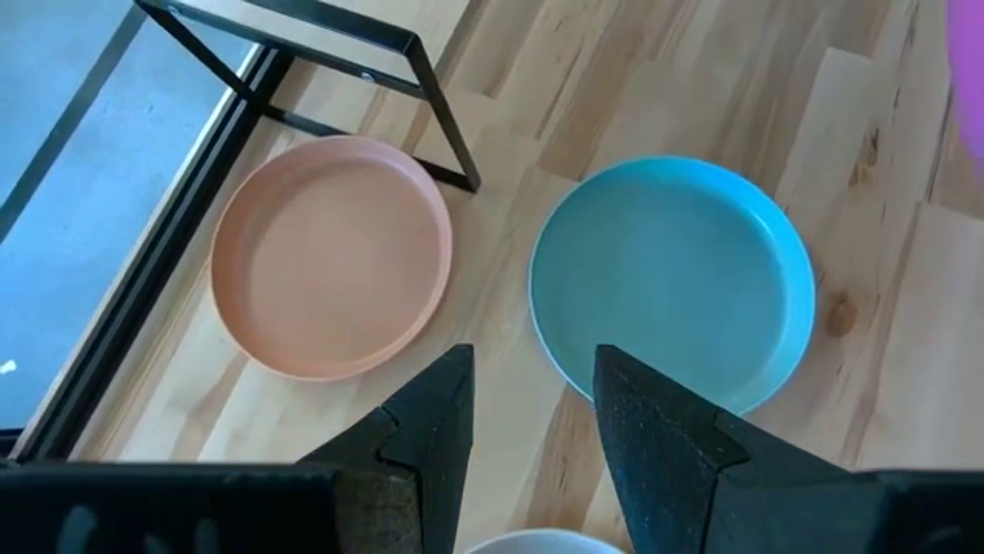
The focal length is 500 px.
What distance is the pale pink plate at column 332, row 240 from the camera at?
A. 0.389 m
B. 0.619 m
A. 0.389 m

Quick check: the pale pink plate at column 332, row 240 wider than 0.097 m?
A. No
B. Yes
B. Yes

